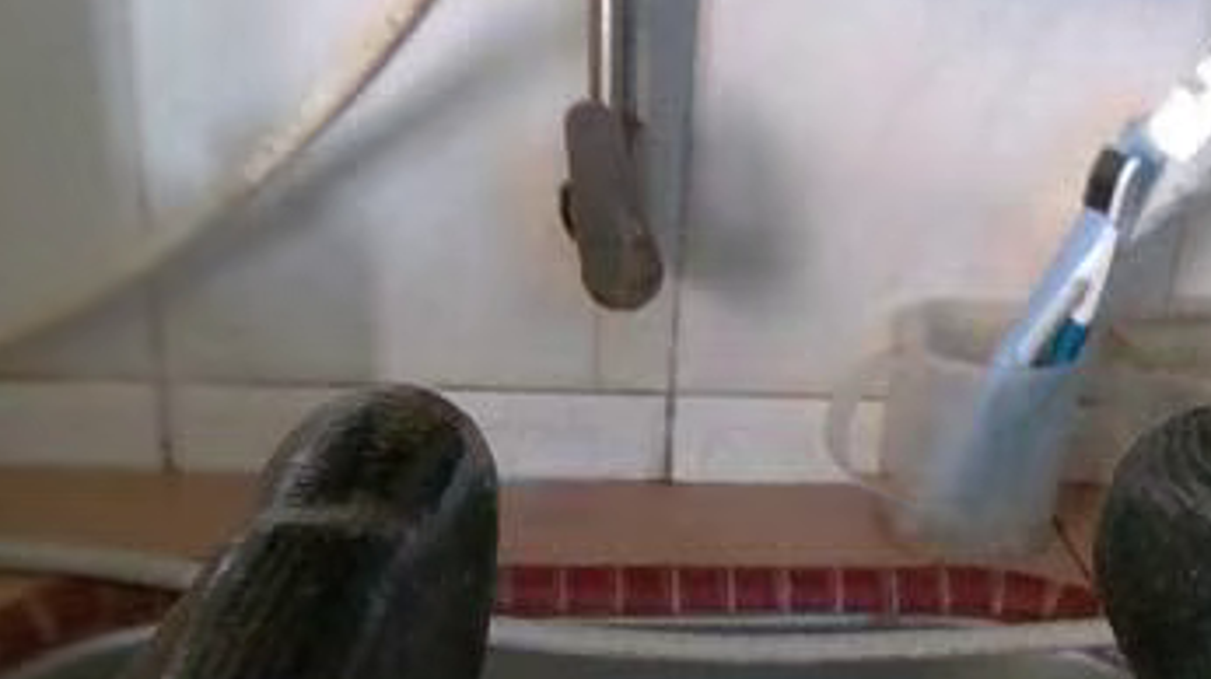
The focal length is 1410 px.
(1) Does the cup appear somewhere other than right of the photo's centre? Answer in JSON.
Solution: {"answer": "no"}
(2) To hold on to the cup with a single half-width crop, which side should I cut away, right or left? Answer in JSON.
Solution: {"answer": "left"}
